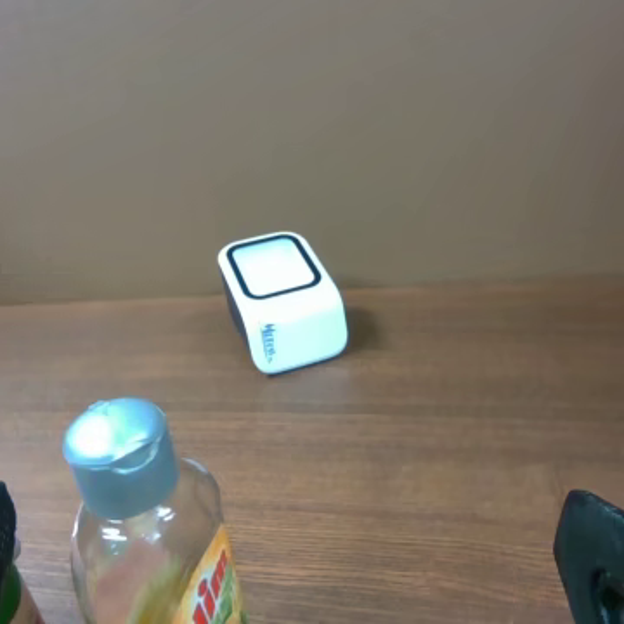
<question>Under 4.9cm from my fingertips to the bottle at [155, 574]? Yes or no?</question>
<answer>no</answer>
